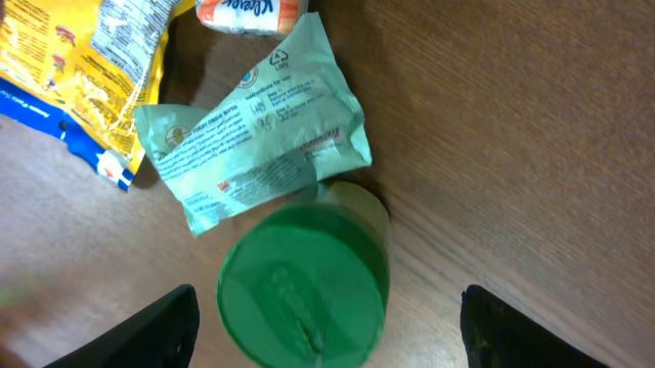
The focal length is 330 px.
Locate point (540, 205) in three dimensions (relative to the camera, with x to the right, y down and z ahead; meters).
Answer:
(0.115, 0.012, 0.175)

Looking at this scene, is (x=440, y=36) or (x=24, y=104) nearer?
(x=440, y=36)

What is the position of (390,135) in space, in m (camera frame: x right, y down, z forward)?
(0.037, -0.026, 0.185)

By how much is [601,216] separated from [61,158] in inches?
13.52

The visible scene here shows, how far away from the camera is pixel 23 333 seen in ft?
0.94

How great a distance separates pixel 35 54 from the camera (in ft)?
0.68

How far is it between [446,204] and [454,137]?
3.8 cm

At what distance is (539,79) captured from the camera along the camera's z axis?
16.4 cm

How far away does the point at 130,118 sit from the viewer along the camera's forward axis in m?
0.20

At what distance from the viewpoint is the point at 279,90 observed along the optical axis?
0.494ft

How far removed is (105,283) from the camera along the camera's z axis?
0.25m

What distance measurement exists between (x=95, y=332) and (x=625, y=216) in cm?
36.9

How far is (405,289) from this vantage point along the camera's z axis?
0.20 meters

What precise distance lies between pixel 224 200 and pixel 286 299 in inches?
2.99

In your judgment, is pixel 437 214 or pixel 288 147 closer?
pixel 288 147

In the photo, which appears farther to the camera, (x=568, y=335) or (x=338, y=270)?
(x=568, y=335)

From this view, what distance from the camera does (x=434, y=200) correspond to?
18.7 cm

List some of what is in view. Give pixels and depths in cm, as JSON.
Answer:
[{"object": "pale green plastic packet", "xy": [255, 128], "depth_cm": 15.4}, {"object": "green lid", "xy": [302, 291], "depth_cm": 12.1}]
